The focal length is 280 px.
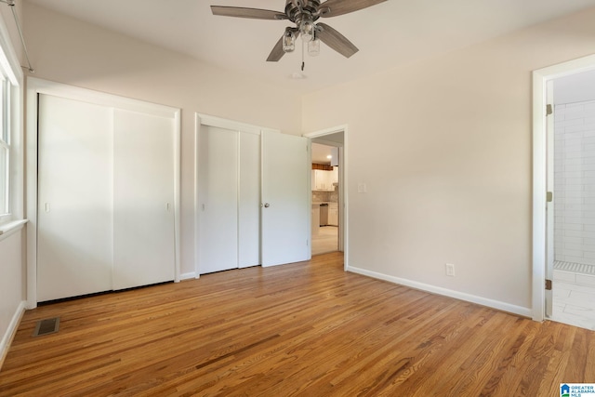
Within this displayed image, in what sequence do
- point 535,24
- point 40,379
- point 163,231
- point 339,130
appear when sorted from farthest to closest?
point 339,130 > point 163,231 > point 535,24 > point 40,379

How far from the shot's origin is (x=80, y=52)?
2771 millimetres

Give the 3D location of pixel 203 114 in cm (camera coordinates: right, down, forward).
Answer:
(-122, -108, 362)

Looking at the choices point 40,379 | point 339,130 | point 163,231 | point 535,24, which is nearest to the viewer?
point 40,379

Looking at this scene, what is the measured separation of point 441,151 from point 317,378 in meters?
2.62

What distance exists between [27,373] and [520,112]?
418 cm

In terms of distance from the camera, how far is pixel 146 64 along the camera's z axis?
316 centimetres

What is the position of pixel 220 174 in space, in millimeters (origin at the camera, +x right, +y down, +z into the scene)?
(-1066, -336, 3879)

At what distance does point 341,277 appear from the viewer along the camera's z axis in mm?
3730

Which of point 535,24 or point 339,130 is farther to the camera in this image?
point 339,130

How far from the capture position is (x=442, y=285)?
3.09m

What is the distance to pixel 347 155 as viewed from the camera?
157 inches

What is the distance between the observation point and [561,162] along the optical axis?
4340mm

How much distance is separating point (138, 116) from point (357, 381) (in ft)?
10.8

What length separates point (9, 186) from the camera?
2.40m

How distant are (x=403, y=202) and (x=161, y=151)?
297cm

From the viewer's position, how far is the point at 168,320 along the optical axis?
2.39 m

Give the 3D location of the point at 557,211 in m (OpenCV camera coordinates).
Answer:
(4.10, 0.21, 4.40)

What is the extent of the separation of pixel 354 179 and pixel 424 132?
110 centimetres

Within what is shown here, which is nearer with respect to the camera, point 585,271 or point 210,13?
point 210,13

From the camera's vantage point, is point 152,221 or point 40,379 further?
point 152,221

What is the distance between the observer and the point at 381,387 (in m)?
1.57

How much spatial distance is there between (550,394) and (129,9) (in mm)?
4166
